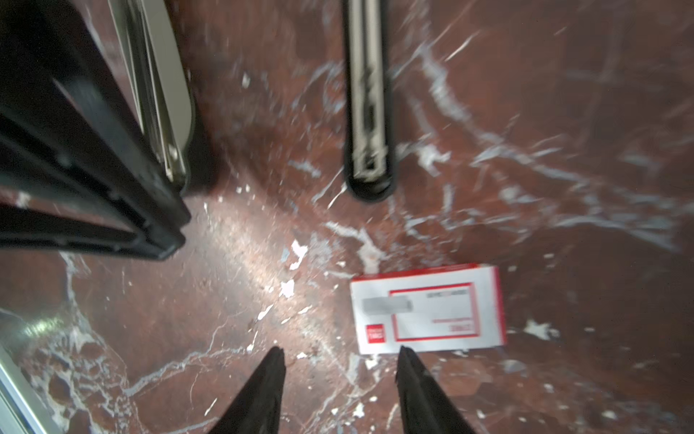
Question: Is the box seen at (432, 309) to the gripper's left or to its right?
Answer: right

